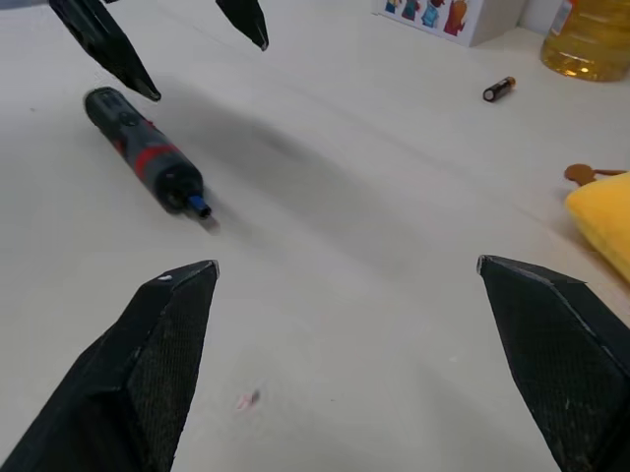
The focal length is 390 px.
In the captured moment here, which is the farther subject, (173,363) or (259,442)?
(259,442)

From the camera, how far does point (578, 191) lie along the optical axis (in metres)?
0.254

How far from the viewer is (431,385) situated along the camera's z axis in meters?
0.176

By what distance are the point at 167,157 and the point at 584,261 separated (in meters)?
0.283

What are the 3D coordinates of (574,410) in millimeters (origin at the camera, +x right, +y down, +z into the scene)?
(45, 30, 66)

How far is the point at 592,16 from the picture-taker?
16.51 inches

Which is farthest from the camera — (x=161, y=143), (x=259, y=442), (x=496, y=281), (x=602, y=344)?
(x=161, y=143)

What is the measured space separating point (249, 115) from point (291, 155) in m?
0.073

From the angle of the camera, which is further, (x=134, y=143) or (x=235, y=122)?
(x=235, y=122)

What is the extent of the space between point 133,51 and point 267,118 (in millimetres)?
166

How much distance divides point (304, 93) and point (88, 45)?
0.735 ft

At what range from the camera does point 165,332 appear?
0.069 m

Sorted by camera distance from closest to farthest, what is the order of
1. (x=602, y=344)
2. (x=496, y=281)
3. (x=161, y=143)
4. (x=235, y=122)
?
1. (x=602, y=344)
2. (x=496, y=281)
3. (x=161, y=143)
4. (x=235, y=122)

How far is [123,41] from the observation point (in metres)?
0.193

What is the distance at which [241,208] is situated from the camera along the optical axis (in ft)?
0.890

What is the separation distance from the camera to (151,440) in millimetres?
62

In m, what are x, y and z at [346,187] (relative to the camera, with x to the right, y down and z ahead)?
(0.027, -0.037, 0.291)

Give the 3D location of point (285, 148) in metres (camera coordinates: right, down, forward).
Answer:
(-0.020, -0.072, 0.321)

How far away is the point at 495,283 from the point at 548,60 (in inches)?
19.62

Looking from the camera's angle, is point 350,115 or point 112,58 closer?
point 112,58

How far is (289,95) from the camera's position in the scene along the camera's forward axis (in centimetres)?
38.5

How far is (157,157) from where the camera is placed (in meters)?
0.260

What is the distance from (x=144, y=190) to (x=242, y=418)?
184mm
